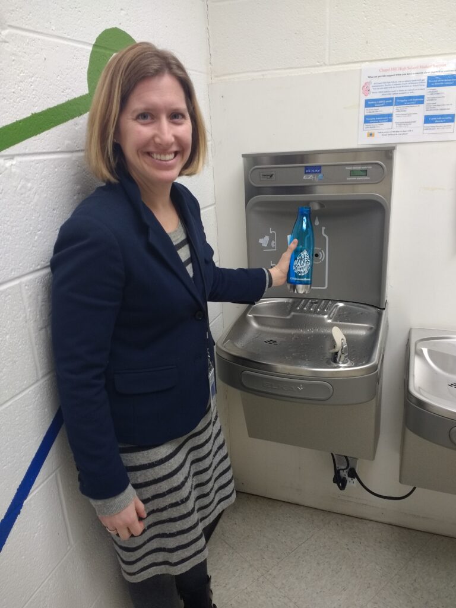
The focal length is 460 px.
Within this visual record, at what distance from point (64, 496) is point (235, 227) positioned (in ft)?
3.20

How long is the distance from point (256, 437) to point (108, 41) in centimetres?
121

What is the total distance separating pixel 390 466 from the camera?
5.43ft

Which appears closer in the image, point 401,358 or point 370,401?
point 370,401

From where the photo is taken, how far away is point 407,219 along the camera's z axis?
4.53 feet

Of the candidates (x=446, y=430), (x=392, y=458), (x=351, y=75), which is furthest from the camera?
(x=392, y=458)

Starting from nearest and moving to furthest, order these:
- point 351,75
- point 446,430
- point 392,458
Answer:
1. point 446,430
2. point 351,75
3. point 392,458

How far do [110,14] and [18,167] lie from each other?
46 centimetres

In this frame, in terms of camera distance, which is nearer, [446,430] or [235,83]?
[446,430]

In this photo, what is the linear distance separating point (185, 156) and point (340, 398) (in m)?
0.69

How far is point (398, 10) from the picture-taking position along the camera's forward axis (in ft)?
4.04

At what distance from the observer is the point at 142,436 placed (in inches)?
37.6

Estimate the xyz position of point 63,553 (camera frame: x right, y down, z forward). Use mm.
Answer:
(-364, 551, 1023)

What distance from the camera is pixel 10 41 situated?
78 centimetres

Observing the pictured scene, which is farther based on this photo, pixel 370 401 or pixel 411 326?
pixel 411 326

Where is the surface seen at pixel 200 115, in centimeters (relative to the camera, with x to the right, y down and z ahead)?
(-6, -42, 102)

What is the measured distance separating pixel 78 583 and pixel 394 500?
3.77 feet

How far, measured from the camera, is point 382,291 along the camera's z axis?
141 cm

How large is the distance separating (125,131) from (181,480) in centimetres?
74

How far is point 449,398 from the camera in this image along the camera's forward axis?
119cm

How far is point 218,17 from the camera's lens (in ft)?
4.63

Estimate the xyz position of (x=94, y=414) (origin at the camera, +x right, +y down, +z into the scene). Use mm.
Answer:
(-243, 201, 840)

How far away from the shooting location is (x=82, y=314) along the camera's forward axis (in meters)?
0.80
